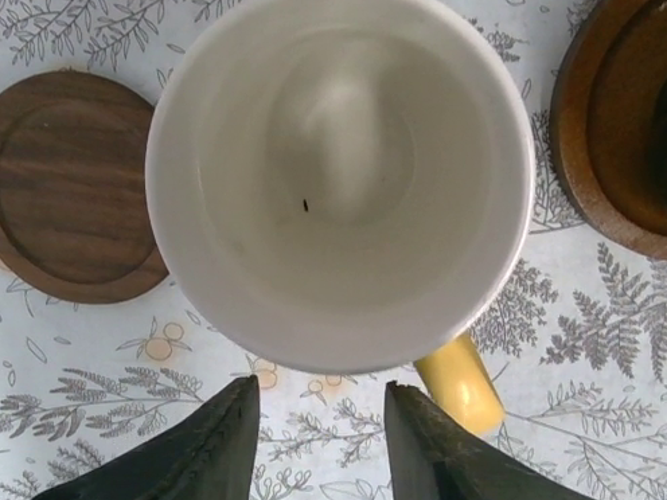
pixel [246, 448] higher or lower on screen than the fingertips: Lower.
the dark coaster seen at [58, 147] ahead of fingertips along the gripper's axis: 111 millimeters.
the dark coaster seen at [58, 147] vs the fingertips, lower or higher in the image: Higher.
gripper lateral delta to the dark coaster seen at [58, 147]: 101 millimeters to the left.
